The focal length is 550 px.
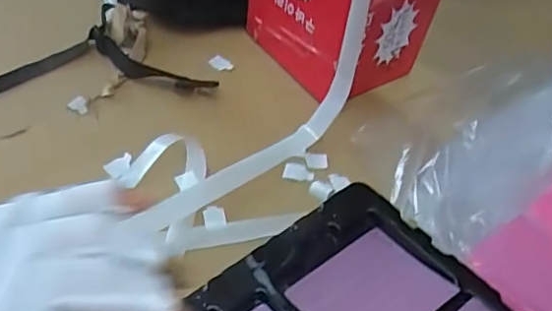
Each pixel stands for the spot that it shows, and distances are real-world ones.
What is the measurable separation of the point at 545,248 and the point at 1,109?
0.486 meters

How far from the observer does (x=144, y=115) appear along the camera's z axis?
1.757ft

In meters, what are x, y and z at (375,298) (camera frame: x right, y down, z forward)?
(0.062, 0.089, 0.355)

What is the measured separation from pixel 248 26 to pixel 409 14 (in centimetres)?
17.3

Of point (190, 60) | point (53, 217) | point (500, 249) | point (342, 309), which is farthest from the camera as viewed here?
point (190, 60)

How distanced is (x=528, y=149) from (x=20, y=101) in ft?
1.528

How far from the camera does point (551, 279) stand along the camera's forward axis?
1.316ft

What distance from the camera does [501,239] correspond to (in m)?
0.426

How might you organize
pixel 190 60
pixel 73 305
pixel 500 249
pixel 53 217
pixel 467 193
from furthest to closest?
pixel 190 60
pixel 467 193
pixel 500 249
pixel 53 217
pixel 73 305

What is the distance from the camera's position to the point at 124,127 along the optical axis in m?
0.527

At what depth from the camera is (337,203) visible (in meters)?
0.403

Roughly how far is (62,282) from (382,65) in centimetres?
41.5

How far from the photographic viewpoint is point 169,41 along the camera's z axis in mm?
620

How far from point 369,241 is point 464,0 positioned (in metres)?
0.410

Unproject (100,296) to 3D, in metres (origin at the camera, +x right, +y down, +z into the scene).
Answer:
(-0.069, 0.056, 0.216)

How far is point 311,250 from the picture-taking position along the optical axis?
15.12 inches

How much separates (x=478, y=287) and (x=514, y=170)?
0.495ft

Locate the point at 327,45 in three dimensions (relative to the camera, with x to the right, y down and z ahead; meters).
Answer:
(0.048, -0.103, 0.521)

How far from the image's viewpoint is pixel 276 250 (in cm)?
38.0

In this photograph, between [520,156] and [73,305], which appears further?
[520,156]

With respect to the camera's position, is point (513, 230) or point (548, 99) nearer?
point (513, 230)

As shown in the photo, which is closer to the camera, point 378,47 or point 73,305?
point 73,305

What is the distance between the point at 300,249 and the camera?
384 mm
